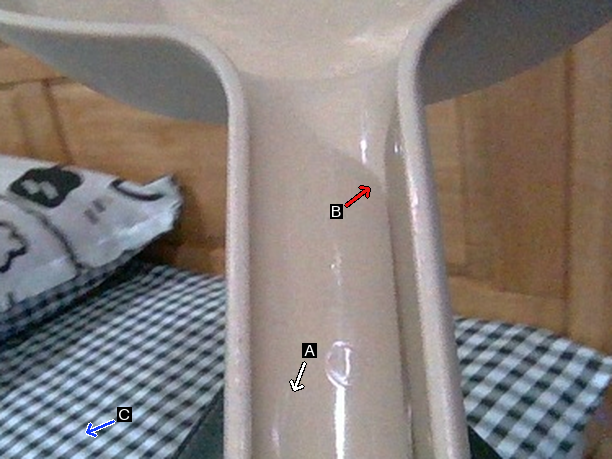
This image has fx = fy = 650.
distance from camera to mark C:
55.5 cm
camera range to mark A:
8.9 cm
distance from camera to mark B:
10.9 cm
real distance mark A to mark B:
3.7 cm
